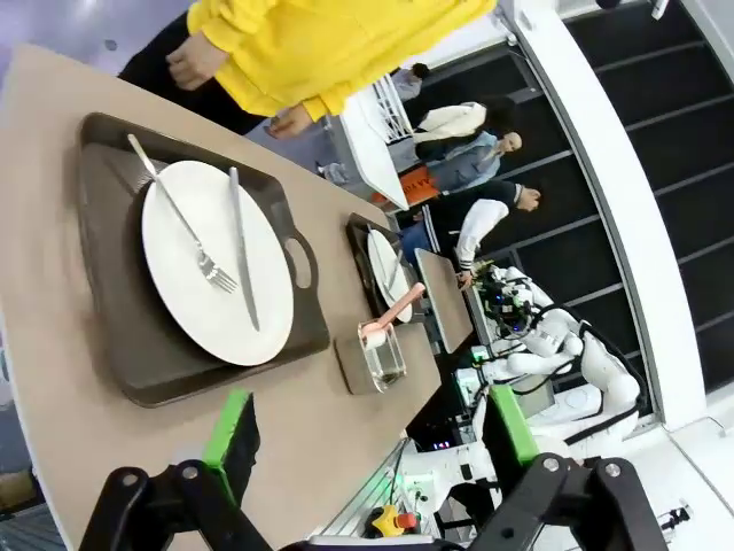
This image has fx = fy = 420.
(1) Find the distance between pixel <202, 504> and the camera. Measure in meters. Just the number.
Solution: 0.083
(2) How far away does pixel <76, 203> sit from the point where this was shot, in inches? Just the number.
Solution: 12.3
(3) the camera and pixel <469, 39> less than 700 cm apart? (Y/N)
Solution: Y.
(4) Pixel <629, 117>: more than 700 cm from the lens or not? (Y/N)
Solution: N.
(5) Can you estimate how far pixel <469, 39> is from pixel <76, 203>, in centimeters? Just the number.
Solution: 515.7
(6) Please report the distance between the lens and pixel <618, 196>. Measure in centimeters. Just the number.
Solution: 377.1
